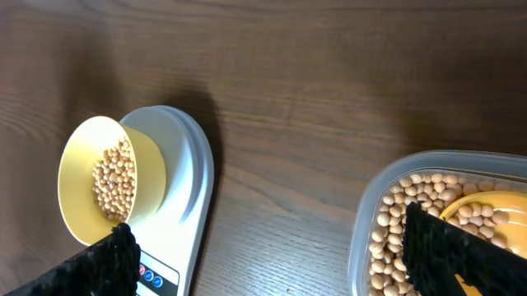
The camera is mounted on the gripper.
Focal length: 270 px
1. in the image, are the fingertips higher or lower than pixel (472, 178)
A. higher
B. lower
B.
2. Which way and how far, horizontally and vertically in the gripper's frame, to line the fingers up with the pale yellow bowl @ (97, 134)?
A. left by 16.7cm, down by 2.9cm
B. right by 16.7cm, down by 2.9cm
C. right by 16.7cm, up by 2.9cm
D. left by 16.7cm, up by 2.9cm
A.
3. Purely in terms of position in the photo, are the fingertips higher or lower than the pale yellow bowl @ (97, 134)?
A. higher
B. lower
B.
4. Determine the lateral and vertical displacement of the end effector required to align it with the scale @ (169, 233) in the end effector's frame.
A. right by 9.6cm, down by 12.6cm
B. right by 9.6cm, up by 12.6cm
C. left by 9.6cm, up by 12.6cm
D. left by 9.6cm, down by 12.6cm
D.
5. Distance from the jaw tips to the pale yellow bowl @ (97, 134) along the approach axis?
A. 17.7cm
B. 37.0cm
A.
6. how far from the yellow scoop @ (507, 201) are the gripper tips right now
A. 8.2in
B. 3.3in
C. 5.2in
C.
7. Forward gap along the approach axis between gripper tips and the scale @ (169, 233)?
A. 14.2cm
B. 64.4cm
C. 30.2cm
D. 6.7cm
A.
